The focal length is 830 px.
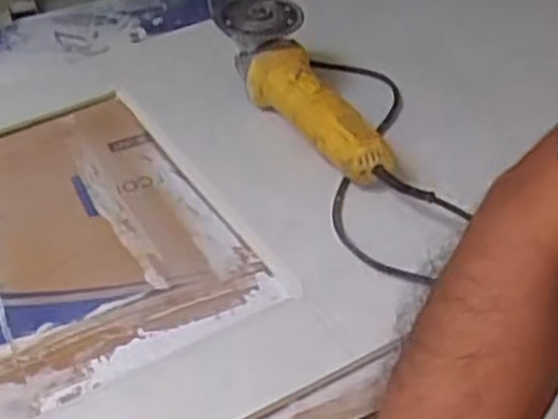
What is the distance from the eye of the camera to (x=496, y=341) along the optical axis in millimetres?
387

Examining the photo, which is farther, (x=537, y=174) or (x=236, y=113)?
(x=236, y=113)

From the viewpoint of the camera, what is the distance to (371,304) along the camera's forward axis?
2.399ft

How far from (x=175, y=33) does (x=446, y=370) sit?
31.85 inches

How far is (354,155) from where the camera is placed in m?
0.84

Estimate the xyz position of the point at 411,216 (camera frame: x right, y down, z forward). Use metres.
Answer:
(0.124, 0.007, 0.798)

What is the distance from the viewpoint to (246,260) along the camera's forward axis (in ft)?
2.62

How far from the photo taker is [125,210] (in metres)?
0.85

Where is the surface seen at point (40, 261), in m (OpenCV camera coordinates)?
(-0.230, 0.051, 0.786)

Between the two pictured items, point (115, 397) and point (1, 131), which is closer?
point (115, 397)

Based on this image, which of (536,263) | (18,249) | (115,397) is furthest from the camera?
(18,249)

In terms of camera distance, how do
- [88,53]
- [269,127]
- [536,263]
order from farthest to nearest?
[88,53] → [269,127] → [536,263]

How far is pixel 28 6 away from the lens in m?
1.14

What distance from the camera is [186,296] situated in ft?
2.51

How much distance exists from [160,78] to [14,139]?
0.19 m

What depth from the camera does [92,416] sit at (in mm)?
658

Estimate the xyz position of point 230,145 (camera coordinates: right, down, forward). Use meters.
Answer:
(-0.054, -0.071, 0.921)

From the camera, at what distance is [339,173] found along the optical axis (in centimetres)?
87.2

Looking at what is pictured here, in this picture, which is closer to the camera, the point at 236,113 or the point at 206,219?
the point at 206,219

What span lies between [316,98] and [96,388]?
0.39 metres

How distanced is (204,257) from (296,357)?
155 millimetres

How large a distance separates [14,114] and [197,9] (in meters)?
0.33

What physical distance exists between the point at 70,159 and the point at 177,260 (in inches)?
8.09
